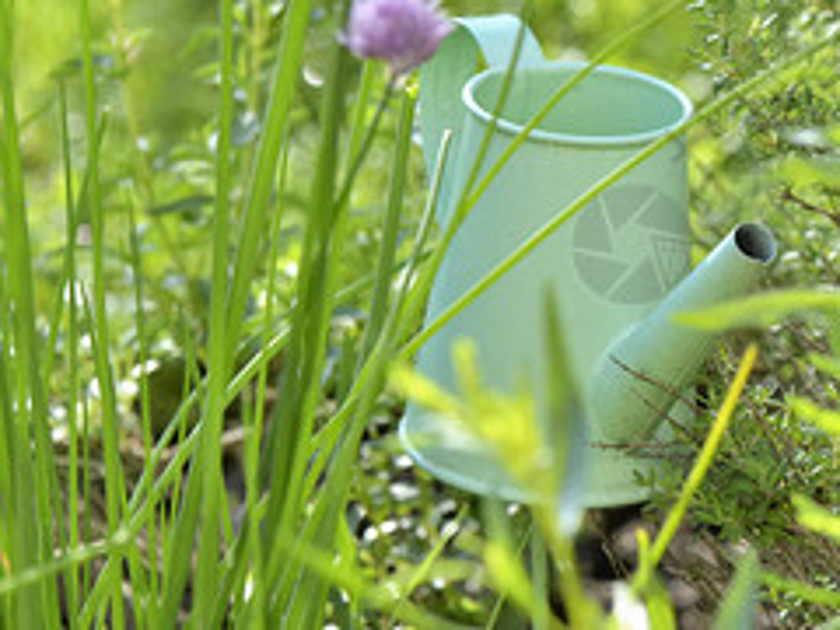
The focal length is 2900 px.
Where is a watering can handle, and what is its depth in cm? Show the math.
Pixel: (456, 75)
Endpoints: (439, 215), (498, 15)
Span in pixels = √((498 - 439)² + (215 - 15)²) = 209 px
True span ≈ 4.5 cm
Depth = focal length · true span / span in pixels = 2900 · 4.5 / 209 = 62.4 cm
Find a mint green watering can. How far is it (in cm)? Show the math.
Pixel: (572, 260)
Endpoints: (516, 19), (603, 505)
Span in pixels = √((603 - 516)² + (505 - 19)²) = 494 px
True span ≈ 10.3 cm
Depth = focal length · true span / span in pixels = 2900 · 10.3 / 494 = 60.5 cm
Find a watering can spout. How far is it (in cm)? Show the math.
Pixel: (673, 341)
Endpoints: (600, 432), (761, 225)
Span in pixels = √((761 - 600)² + (432 - 225)²) = 262 px
True span ≈ 5.3 cm
Depth = focal length · true span / span in pixels = 2900 · 5.3 / 262 = 58.7 cm
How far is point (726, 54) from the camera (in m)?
0.606
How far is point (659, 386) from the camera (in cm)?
58.7
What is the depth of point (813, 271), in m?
0.635
